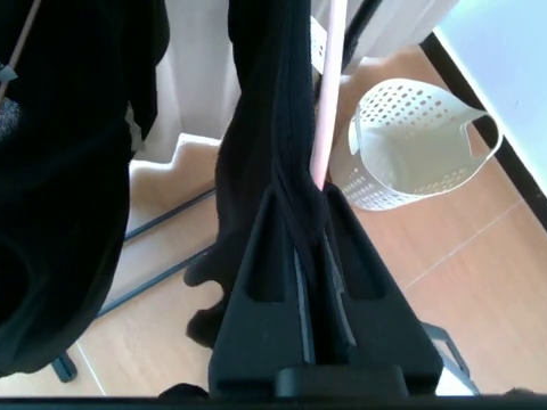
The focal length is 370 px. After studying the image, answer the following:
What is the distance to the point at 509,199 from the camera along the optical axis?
1539 millimetres

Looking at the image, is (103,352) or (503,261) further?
(503,261)

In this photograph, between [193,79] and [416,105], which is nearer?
[193,79]

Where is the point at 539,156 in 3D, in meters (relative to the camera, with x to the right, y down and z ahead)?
(1.036, -0.189, 1.414)

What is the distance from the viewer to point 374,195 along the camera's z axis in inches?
45.72

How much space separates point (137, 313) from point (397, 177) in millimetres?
1030

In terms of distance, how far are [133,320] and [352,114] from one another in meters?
1.070

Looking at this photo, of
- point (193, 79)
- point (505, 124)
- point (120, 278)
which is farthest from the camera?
point (505, 124)

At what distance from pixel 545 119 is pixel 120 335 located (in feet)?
5.416

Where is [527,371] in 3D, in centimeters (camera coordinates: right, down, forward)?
(94.4, 62.2, 134.8)

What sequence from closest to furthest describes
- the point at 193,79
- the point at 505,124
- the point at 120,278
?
the point at 193,79 → the point at 120,278 → the point at 505,124

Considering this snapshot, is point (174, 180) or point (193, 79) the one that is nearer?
point (193, 79)

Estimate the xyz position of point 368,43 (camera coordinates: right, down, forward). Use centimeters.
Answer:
(28.3, -48.2, 109.2)

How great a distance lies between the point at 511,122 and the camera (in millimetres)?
1450

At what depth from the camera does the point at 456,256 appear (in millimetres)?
1433

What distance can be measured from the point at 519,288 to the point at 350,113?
964mm

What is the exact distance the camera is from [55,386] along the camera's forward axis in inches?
41.78

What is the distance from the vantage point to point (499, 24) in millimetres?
1318

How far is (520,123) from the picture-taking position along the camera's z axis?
4.664 feet

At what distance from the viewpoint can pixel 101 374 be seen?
1094 millimetres

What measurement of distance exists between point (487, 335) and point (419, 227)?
0.469 metres

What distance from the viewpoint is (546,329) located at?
55.31 inches

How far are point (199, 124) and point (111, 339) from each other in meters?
0.721
